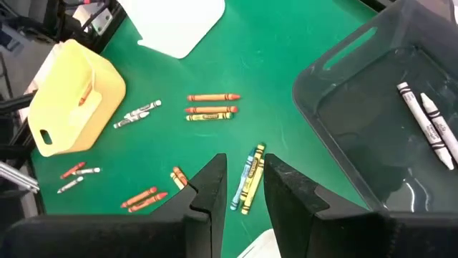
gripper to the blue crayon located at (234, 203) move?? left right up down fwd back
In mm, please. 2 mm left, 152 mm down and 161 mm forward.
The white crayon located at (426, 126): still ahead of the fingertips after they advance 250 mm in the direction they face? No.
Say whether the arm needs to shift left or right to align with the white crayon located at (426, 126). Right.
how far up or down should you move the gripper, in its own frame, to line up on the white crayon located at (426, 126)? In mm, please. 23 mm down.
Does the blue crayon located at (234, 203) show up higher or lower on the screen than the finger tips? Lower.
